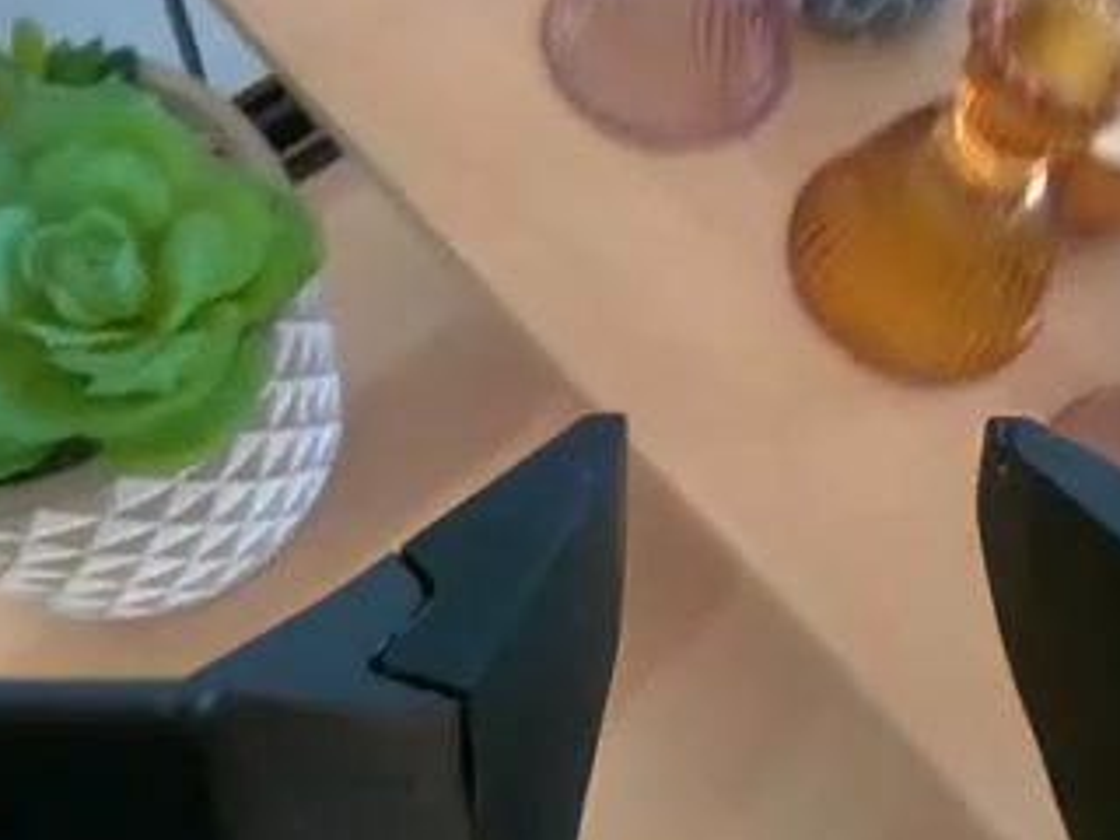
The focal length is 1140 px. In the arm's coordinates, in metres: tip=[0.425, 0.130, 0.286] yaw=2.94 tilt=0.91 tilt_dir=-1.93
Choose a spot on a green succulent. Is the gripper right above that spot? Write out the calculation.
Green succulent: at (99, 257)
Where the gripper would land: (612, 725)
Gap right in the picture ≈ -0.120 m
Gap up in the picture ≈ 0.094 m
Picture right, in the arm's axes = (cos(yaw), sin(yaw)) = (cos(2.94), sin(2.94)) = (-0.980, 0.200)
Picture up, in the arm's axes = (-sin(yaw), cos(yaw)) = (-0.200, -0.980)
Move = gap right × picture right + gap up × picture up = -0.120 × (-0.980, 0.200) + 0.094 × (-0.200, -0.980) = (0.099, -0.116) m
Target = tip + move = (0.425, 0.130) + (0.099, -0.116) = (0.524, 0.014) m
Length of the move = √(0.099² + (-0.116)²) = 0.153 m
Lined up (within 0.02 m)? 0.153 ≥ 0.02, so no
